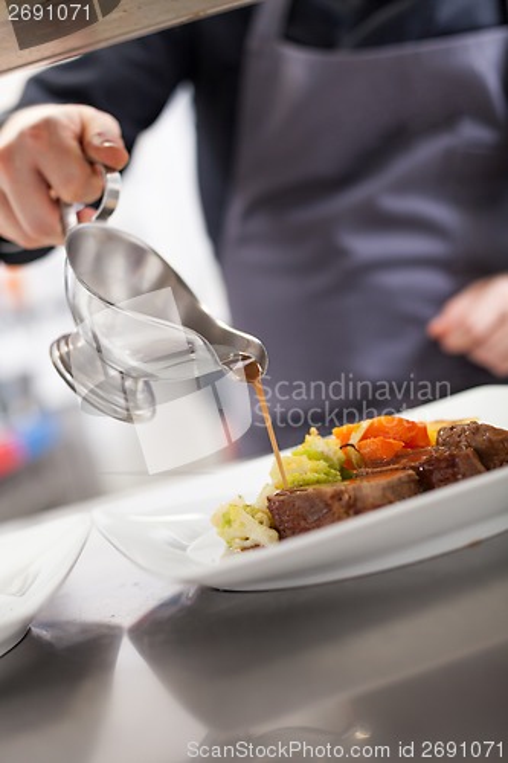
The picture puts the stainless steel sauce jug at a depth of 96.0 cm.
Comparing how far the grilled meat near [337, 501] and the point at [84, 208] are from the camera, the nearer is the grilled meat near [337, 501].
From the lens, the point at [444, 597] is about 92.1 cm away.
